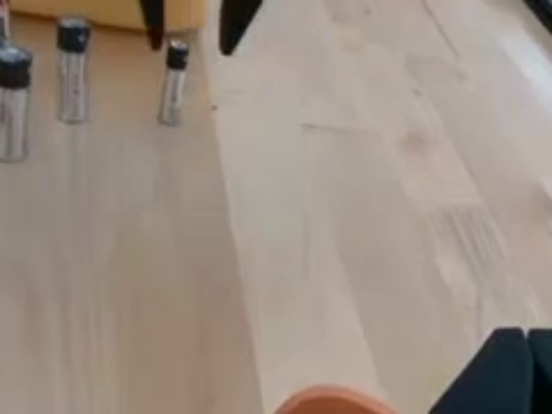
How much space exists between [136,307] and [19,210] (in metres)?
0.067

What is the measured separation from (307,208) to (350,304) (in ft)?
0.205

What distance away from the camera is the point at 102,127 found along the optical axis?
0.376 metres

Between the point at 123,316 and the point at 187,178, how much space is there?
0.088 metres

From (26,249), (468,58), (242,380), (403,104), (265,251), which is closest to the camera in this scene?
(242,380)

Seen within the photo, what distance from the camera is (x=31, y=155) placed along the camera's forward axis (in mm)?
351

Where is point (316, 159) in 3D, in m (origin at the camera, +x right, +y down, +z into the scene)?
(0.022, -0.024, 0.390)

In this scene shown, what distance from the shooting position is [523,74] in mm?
524

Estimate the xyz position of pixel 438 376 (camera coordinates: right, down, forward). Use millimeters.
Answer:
(64, 68, 291)

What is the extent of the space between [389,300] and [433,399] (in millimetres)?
52

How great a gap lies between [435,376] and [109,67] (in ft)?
0.784

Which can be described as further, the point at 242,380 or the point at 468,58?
the point at 468,58

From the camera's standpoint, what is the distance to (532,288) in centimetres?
34.2

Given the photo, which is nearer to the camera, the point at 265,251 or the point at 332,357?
the point at 332,357

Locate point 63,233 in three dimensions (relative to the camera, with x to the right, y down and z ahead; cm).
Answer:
(-8.0, 1.1, 31.8)

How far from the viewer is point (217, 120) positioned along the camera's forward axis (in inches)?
15.75

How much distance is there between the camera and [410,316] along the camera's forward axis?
1.029ft

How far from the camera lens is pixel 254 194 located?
1.177 feet

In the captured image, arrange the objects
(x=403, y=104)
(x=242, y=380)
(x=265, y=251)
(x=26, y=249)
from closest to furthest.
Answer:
(x=242, y=380), (x=26, y=249), (x=265, y=251), (x=403, y=104)

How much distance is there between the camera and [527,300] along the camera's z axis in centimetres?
33.5

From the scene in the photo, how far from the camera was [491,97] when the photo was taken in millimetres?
485

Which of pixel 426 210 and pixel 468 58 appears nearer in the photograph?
pixel 426 210

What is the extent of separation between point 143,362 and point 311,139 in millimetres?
170
